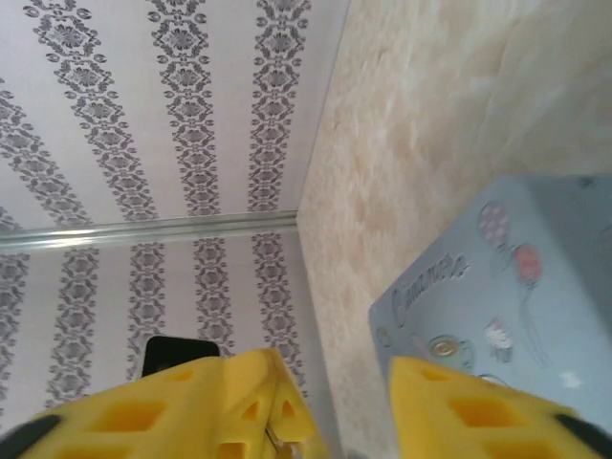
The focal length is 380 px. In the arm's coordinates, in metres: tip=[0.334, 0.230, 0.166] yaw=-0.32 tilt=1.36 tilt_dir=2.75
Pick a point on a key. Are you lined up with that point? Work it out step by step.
Key: pixel (278, 442)
Where the gripper would land if lowered vertically: (576, 330)
Error right in the picture ~ -0.014 m
Error up in the picture ~ -0.038 m
Picture right, in the arm's axes = (cos(yaw), sin(yaw)) = (cos(-0.32), sin(-0.32)) = (0.949, -0.315)
Picture up, in the arm's axes = (-sin(yaw), cos(yaw)) = (0.315, 0.949)
Move = error right * picture right + error up * picture up = -0.014 * (0.949, -0.315) + (-0.038) * (0.315, 0.949) = (-0.025, -0.032) m
Target = tip + move = (0.334, 0.230) + (-0.025, -0.032) = (0.309, 0.198) m
Length of the move = sqrt((-0.025)**2 + (-0.032)**2) = 0.041 m
Lined up (within 0.02 m)? 0.041 >= 0.02, so no
